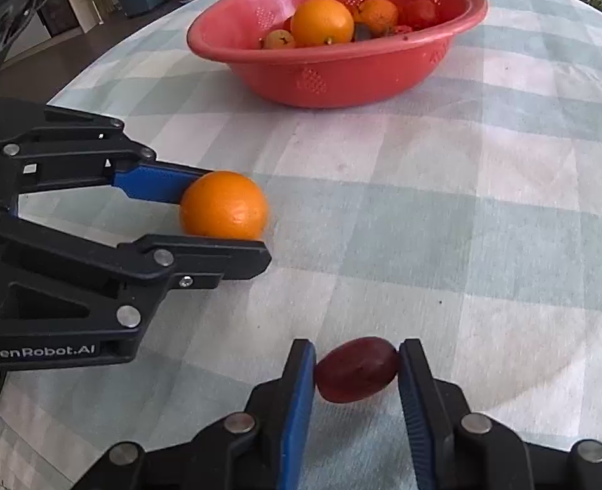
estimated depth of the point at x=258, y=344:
15.4 centimeters
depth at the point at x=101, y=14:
238.6 centimeters
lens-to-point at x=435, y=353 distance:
13.5 centimeters
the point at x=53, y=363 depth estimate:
8.9 centimeters
